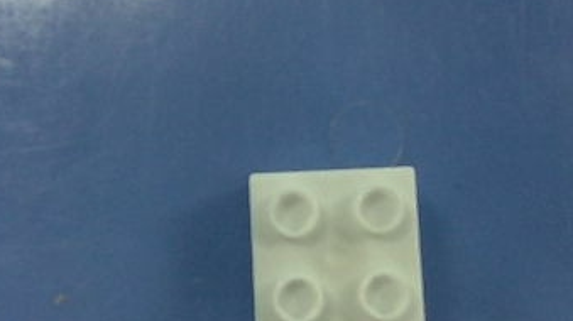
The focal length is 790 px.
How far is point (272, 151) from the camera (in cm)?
16.9
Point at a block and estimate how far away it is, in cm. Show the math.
Location: (337, 261)
Edge pixels: (252, 259), (417, 250)
Span in the image = √((417 - 252)² + (259 - 250)²) = 165 px
Actual span ≈ 3.1 cm
Distance from the camera = focal length × actual span / span in the image = 790 × 3.1 / 165 = 14.8 cm
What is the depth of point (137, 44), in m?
0.170
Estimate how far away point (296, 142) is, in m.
0.169
